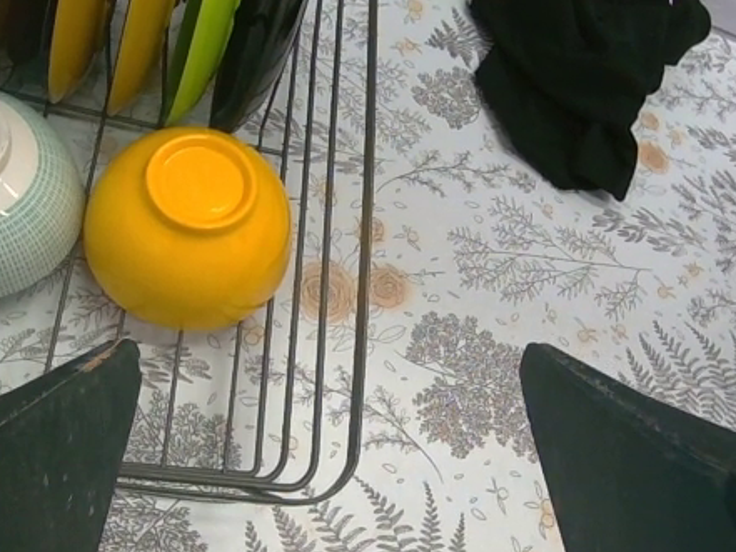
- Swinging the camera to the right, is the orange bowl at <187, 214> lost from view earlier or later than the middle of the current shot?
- earlier
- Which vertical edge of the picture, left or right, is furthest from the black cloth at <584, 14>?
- left
